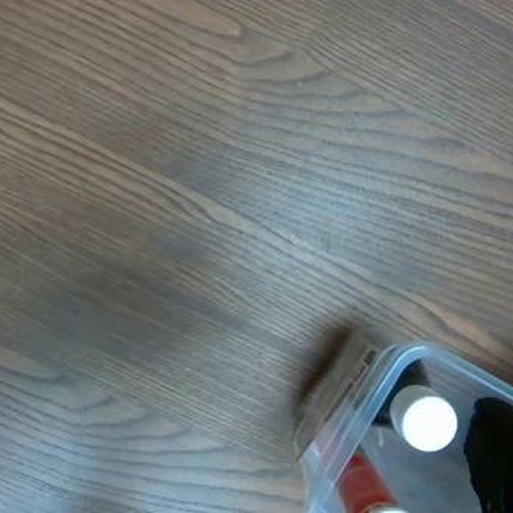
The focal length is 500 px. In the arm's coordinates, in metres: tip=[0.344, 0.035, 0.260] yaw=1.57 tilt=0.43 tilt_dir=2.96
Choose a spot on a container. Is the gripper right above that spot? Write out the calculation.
Container: pixel (426, 475)
Going straight down, the gripper lands at: (198, 275)
Error right in the image ≈ 0.179 m
Error up in the image ≈ -0.156 m
Image right, in the arm's axes = (cos(yaw), sin(yaw)) = (cos(1.57), sin(1.57)) = (0.001, 1.000)
Image up, in the arm's axes = (-sin(yaw), cos(yaw)) = (-1.000, 0.001)
Move = error right × image right + error up × image up = 0.179 × (0.001, 1.000) + (-0.156) × (-1.000, 0.001) = (0.156, 0.179) m
New position = tip + move = (0.344, 0.035) + (0.156, 0.179) = (0.500, 0.214) m
Distance to move = √(0.156² + 0.179²) = 0.237 m
Lined up (within 0.02 m)? 0.237 ≥ 0.02, so no
